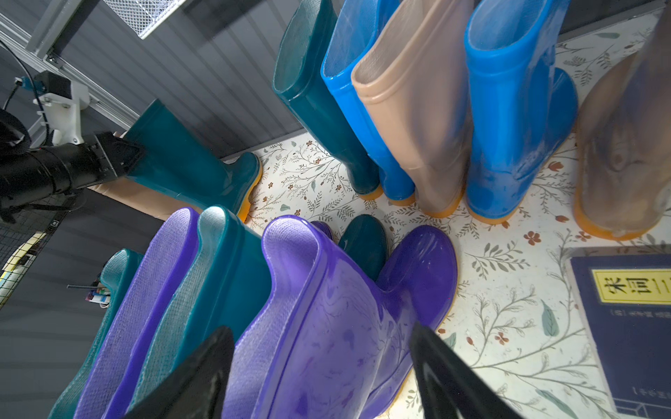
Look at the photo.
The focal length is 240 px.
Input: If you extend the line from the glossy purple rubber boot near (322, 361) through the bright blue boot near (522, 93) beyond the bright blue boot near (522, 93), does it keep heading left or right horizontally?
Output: Right.
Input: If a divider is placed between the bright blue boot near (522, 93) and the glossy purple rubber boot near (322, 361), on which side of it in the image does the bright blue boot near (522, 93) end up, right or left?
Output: Right.
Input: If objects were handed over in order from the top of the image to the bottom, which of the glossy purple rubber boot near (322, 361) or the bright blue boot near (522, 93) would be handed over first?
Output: The bright blue boot.
